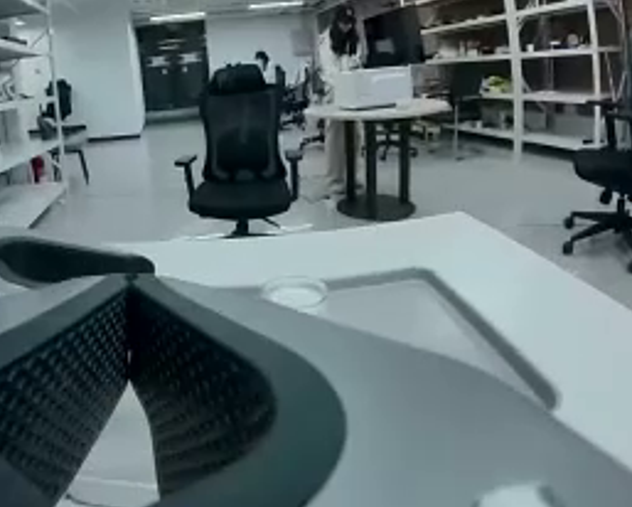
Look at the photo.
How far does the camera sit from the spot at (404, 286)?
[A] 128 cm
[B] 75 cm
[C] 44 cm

C

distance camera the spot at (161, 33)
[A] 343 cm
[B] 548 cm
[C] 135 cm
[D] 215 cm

A

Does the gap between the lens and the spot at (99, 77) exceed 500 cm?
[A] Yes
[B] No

B

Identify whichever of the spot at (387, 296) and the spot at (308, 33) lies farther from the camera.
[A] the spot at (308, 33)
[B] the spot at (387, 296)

A

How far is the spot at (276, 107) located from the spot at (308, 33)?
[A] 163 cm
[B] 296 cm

B

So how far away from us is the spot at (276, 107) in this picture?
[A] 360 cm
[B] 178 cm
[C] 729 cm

B

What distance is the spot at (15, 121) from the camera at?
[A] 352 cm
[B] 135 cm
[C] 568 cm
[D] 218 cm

D

